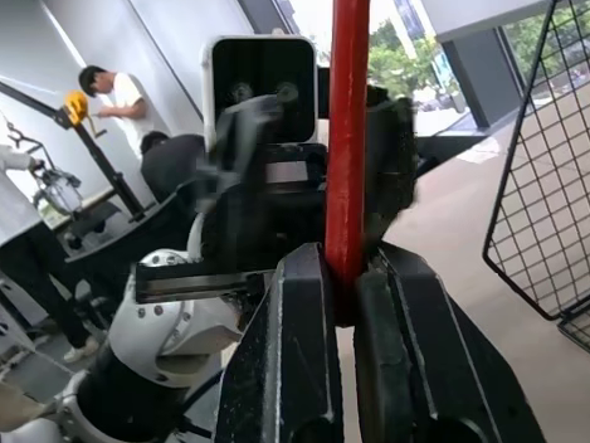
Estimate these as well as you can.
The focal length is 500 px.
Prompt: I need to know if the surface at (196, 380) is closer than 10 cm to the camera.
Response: no

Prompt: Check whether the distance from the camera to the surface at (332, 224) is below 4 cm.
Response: no

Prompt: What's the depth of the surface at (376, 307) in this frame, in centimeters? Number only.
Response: 7.4

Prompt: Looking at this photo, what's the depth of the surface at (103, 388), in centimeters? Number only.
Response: 27.9

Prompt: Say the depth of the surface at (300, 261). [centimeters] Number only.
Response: 8.2

